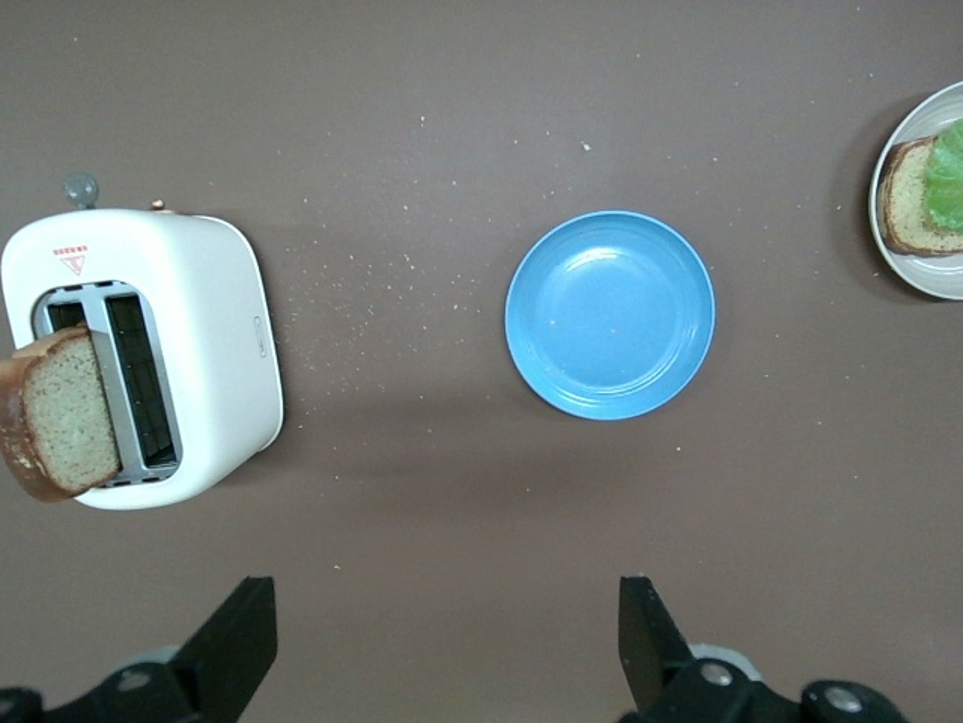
Someone wants to drag the blue plate at pixel (610,309) to the toaster. Do they drag it right or left in the picture?
=> left
Which way does the bread slice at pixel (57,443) need to move relative to the camera to reach the blue plate at pixel (610,309), farther or closer?
=> farther
In the image, should the bread slice move up or down to reach the blue plate at pixel (610,309)?
=> up
Is the 50 centimeters opening of the gripper too small for the blue plate at pixel (610,309)?
=> nope
In this photo, which way must the toaster travel vertically to reach the bread slice: up or down?
=> down
Across the image, toward the bread slice, which way does the blue plate at pixel (610,309) need to go? Left or right?
=> left
